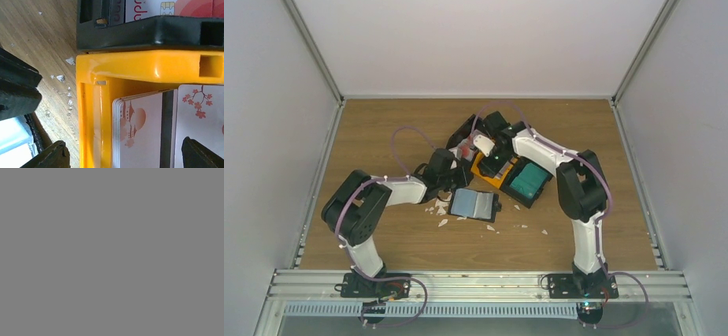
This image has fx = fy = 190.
How far the fingers are from the orange bin located at column 138, row 68 in centimetres?

5.1cm

